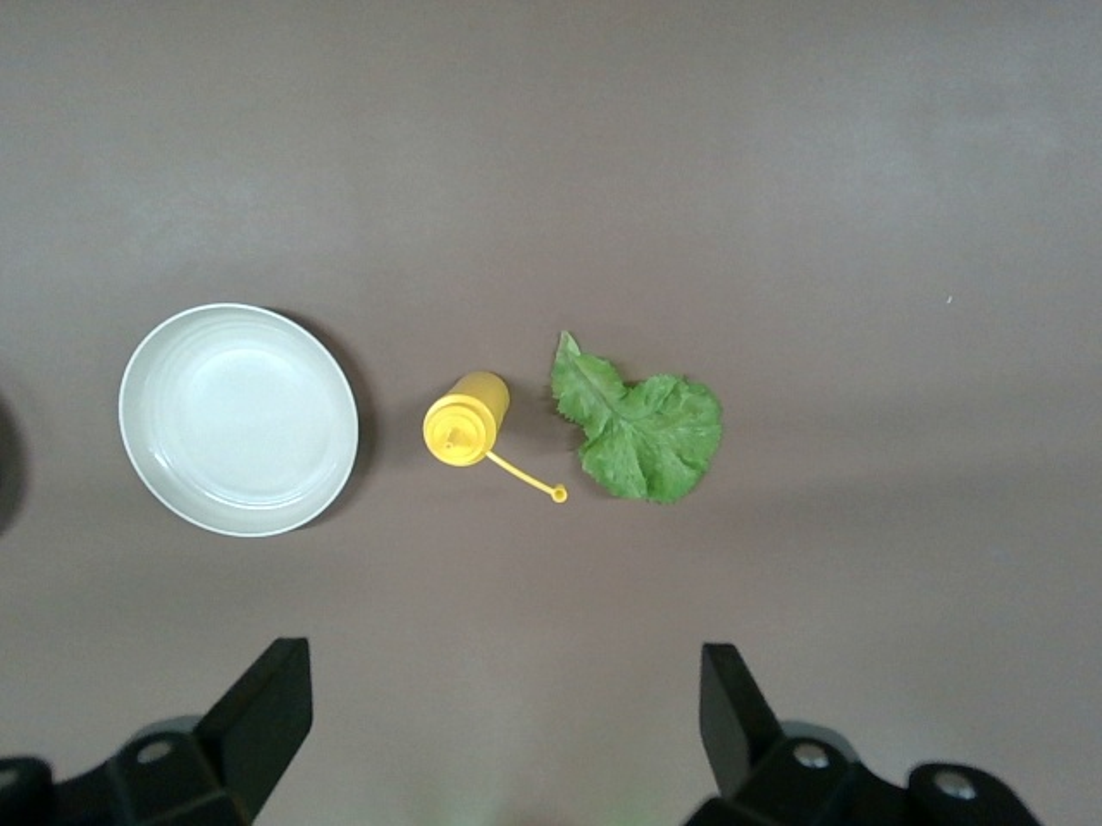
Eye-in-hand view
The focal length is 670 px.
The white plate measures 197 mm across.
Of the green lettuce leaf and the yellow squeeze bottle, the yellow squeeze bottle is taller.
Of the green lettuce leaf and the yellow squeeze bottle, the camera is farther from the green lettuce leaf.
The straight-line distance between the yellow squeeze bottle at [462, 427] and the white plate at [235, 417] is 260 mm.
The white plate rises 21 mm from the tabletop.
